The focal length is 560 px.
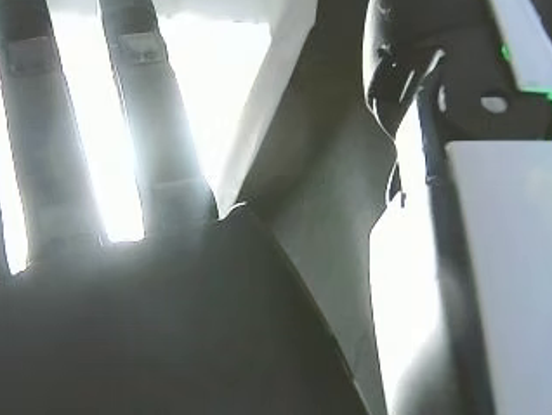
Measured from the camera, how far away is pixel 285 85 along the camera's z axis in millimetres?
728

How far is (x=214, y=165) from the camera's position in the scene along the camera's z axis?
2.335 feet

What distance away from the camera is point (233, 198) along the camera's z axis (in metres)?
0.773

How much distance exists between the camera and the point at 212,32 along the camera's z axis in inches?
23.65

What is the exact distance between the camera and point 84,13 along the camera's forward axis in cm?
48.7

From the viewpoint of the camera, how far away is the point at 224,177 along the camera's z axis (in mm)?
738

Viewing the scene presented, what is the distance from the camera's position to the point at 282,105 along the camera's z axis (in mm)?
742

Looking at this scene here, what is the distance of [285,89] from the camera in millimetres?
734

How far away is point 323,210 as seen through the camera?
91.1cm
